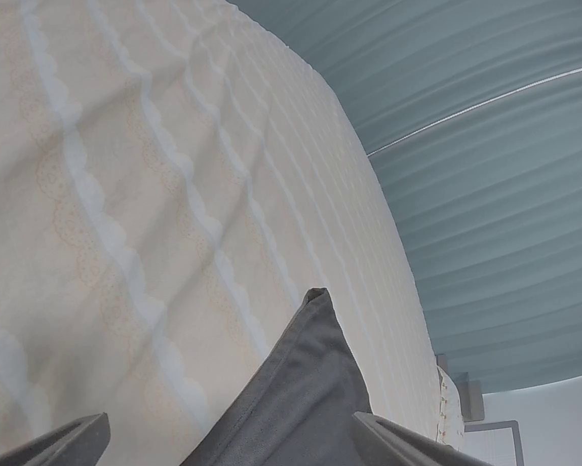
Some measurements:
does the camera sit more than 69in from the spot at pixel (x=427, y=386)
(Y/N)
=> N
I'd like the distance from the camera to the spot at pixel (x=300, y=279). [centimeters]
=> approximately 28.7cm
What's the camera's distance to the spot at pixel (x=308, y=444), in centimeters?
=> approximately 19.2cm
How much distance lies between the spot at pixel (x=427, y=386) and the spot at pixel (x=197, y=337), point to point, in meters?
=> approximately 1.077m
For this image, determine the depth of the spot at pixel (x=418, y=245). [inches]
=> approximately 60.3in
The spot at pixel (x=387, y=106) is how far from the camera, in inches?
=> approximately 56.6in
